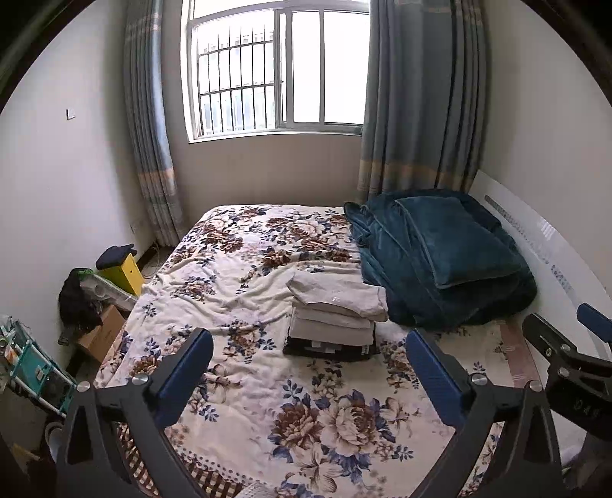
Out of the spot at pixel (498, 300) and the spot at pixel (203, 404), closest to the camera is the spot at pixel (203, 404).
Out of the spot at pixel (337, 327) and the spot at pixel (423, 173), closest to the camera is the spot at pixel (337, 327).
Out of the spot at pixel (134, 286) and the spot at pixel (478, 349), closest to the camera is the spot at pixel (478, 349).
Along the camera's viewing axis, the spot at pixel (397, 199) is 1353mm out.
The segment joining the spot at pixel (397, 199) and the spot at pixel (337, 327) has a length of 957mm.
